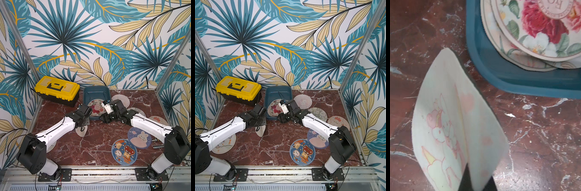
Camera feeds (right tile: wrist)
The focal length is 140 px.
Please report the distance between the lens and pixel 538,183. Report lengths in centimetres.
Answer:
around 22.3 cm
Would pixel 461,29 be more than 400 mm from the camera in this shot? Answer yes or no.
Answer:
no
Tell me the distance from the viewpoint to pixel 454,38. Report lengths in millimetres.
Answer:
around 196 mm
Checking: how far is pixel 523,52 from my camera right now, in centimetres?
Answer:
around 20.6 cm
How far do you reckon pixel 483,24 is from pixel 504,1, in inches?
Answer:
around 1.6 in
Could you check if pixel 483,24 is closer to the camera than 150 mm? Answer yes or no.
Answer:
no
